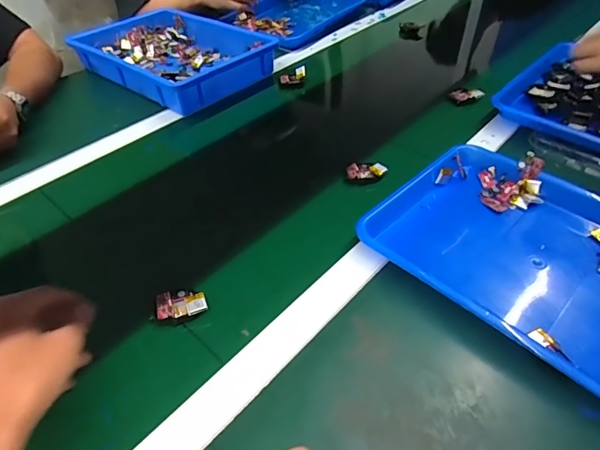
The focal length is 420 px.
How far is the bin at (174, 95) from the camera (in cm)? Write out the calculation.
Opposite edges: (71, 35), (250, 86)
Actual size ≈ 37.2 cm
Apparent size = sqrt((250 - 71)^2 + (86 - 35)^2) = 186 px
Depth = focal length * actual size / apparent size = 420 * 37.2 / 186 = 84.0 cm
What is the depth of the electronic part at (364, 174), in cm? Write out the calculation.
Opposite edges: (345, 171), (388, 171)
Actual size ≈ 5.9 cm
Apparent size = 388 - 345 = 43 px
Depth = focal length * actual size / apparent size = 420 * 5.9 / 43 = 57.6 cm
